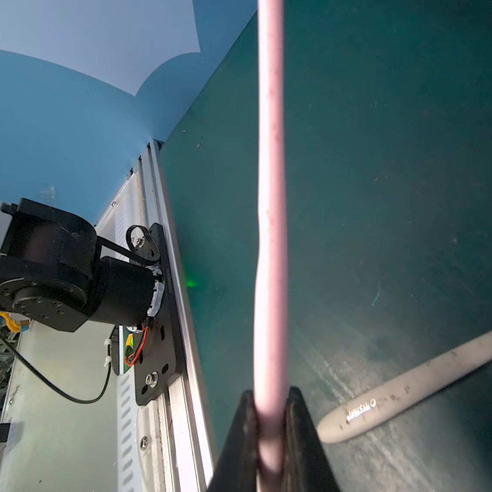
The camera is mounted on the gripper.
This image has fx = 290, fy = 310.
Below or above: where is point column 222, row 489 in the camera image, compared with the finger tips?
below
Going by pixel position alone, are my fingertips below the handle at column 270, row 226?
yes
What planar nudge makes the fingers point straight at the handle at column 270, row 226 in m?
0.001 m to the right / 0.057 m up
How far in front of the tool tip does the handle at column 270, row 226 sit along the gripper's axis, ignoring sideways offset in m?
0.010 m
